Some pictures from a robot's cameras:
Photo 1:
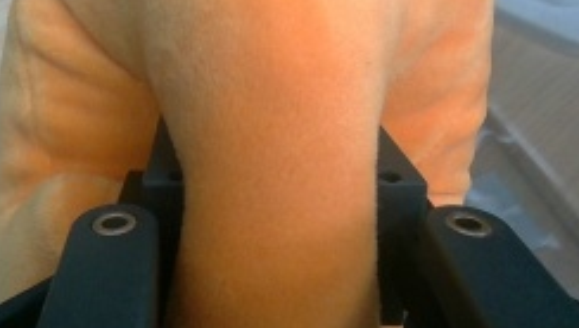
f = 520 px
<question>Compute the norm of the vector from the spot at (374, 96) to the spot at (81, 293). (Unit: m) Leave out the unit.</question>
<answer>0.051</answer>
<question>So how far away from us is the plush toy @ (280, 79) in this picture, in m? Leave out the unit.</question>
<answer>0.076</answer>
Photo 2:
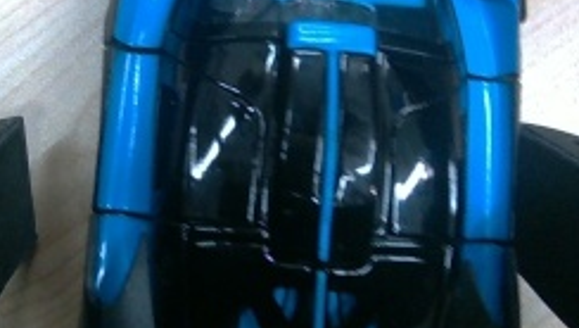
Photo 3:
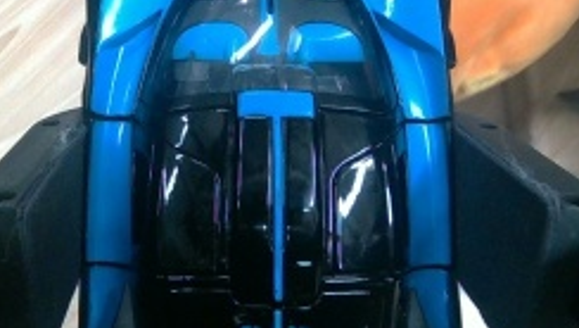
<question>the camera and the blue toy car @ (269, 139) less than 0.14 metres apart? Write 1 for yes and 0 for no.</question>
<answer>1</answer>
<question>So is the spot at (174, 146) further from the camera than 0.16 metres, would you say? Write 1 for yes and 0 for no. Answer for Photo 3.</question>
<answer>0</answer>
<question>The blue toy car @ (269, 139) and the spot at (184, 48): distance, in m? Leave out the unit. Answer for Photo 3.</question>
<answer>0.020</answer>
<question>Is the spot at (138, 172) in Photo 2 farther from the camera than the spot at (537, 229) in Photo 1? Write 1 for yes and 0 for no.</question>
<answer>0</answer>
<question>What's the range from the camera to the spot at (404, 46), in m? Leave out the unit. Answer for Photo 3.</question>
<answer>0.083</answer>
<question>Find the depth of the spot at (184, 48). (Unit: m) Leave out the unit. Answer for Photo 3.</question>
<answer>0.077</answer>
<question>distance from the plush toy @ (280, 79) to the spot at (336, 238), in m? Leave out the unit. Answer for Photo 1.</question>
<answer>0.025</answer>
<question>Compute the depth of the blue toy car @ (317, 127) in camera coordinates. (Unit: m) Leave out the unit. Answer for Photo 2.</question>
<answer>0.064</answer>
